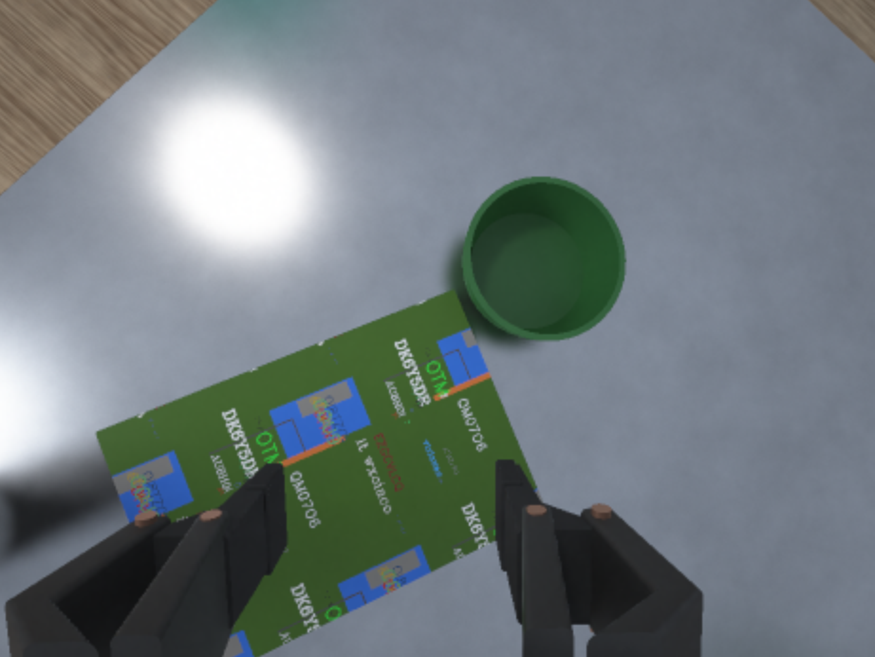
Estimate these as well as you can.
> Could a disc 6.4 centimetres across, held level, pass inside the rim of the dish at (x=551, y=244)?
yep
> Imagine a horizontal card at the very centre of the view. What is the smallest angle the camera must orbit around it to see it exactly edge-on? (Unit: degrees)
82
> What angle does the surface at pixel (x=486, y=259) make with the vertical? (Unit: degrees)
90
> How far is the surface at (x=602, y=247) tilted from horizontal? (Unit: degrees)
81
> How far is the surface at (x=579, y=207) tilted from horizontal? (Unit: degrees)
82
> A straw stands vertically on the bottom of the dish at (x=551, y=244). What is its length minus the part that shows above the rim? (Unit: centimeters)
4.5
